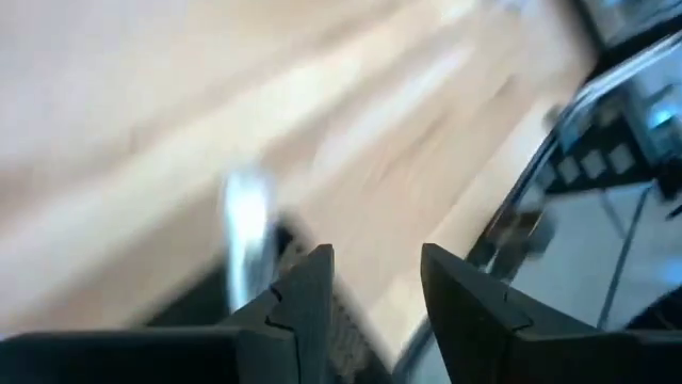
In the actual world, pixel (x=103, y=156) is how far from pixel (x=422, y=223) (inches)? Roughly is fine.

approx. 9 in

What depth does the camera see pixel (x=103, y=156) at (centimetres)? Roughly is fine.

approx. 18 cm

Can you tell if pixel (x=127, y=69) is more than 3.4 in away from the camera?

yes

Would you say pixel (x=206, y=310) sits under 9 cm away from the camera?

no

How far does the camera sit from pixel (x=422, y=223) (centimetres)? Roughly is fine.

approx. 30 cm

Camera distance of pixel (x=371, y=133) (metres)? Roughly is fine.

approx. 0.29 m

